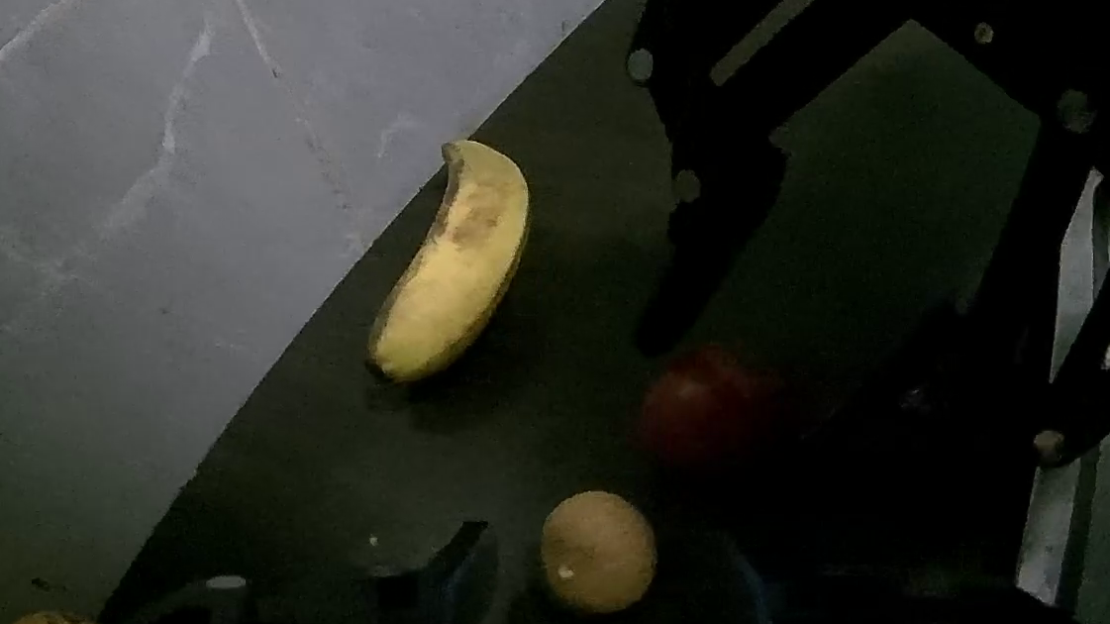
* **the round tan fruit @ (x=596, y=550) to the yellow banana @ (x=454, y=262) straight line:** 0.098 m.
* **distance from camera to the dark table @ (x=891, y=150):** 0.239 m.
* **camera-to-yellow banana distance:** 0.206 m.
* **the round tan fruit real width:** 0.025 m.
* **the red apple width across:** 0.030 m.
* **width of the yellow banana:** 0.029 m.
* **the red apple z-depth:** 0.157 m.
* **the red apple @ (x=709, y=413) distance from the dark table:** 0.142 m.
